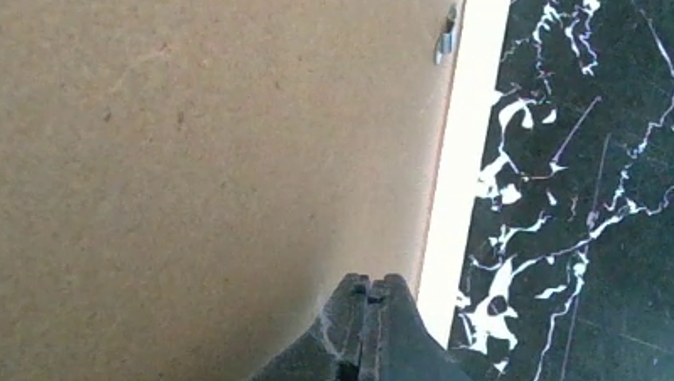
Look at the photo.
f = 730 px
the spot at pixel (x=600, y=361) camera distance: 23.3 cm
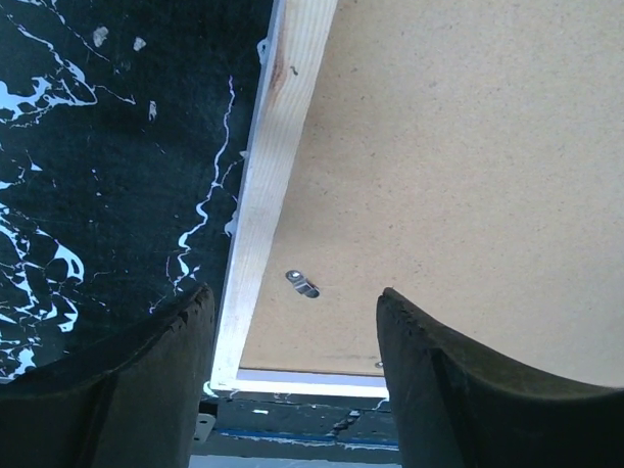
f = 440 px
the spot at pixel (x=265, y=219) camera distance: 17.3 cm
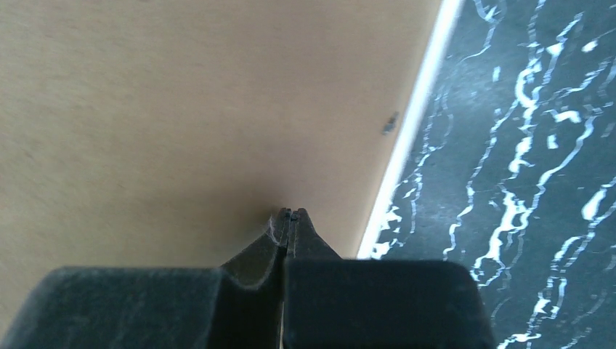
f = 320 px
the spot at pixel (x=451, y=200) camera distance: 26.7 cm
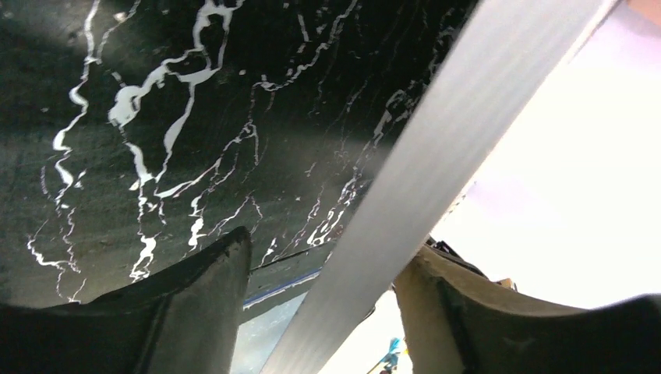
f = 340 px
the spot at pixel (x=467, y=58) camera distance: 7.1 cm
